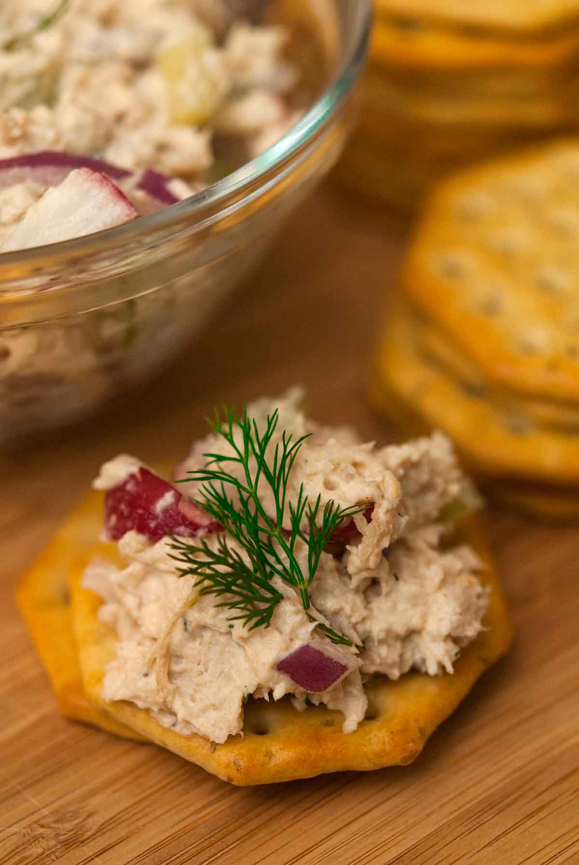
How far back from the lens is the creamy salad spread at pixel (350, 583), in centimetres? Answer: 20.6 centimetres
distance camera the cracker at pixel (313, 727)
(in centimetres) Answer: 20.5 centimetres
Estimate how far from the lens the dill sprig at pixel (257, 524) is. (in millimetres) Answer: 204 millimetres
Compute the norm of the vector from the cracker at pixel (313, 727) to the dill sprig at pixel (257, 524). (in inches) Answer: 1.1 inches
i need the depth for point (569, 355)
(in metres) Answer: 0.241 metres
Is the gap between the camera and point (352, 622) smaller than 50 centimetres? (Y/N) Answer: Y
